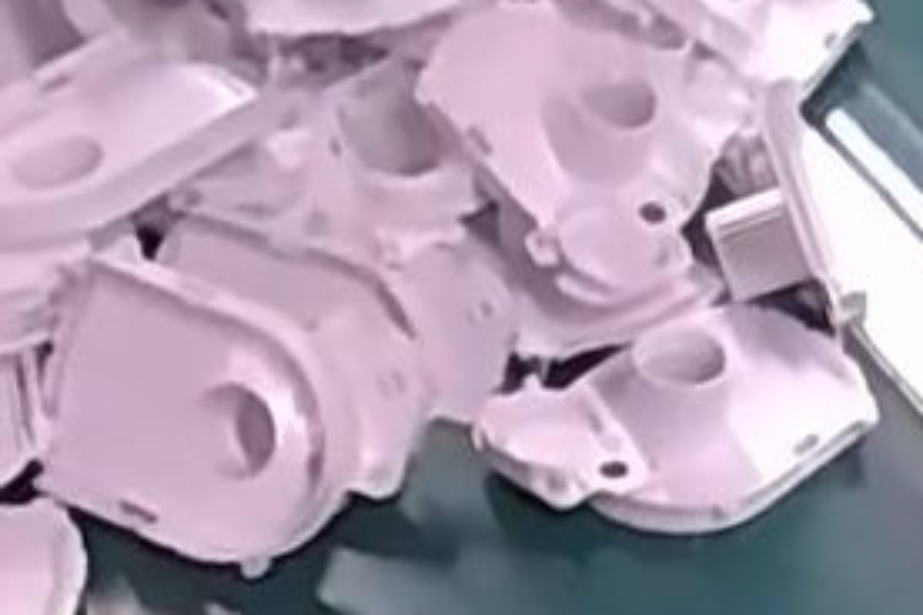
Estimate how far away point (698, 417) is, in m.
0.564
